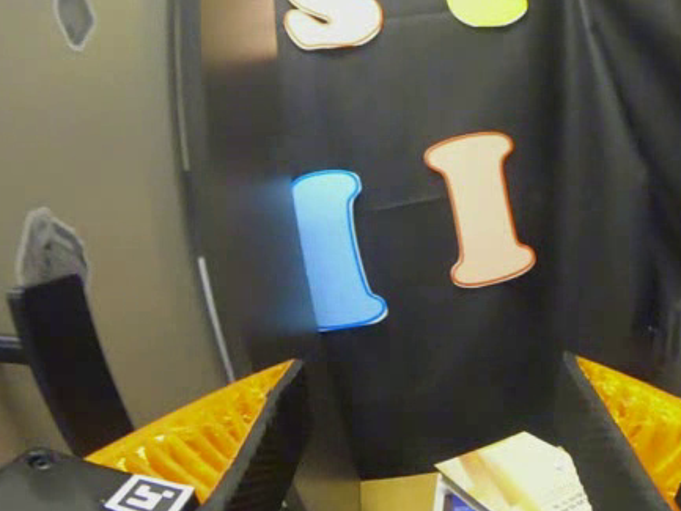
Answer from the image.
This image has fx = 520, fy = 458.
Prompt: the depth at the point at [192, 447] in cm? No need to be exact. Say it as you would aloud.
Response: Eleven centimetres

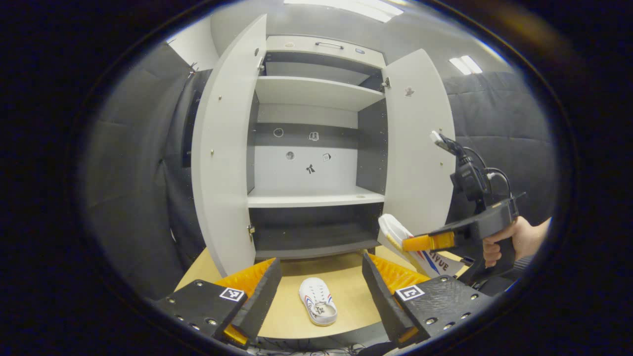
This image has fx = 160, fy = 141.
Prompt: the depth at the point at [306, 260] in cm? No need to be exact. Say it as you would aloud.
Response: Sixty centimetres

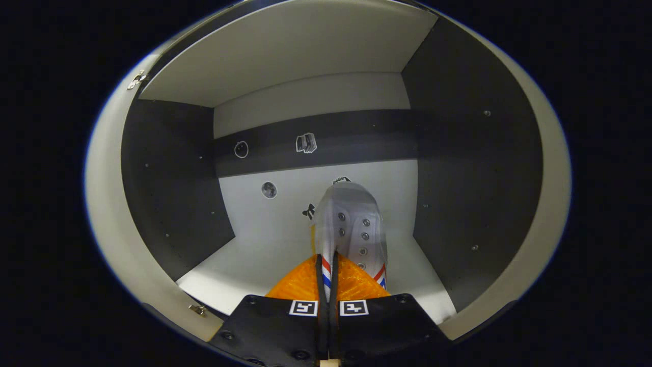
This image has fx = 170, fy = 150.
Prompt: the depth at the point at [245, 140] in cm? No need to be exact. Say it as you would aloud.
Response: Thirty-four centimetres

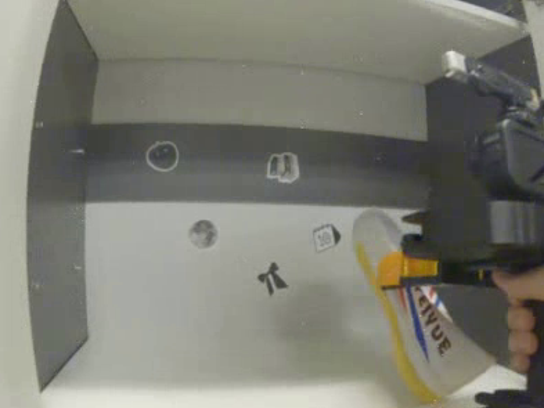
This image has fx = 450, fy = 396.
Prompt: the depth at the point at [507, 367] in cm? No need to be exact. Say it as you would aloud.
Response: Forty-one centimetres

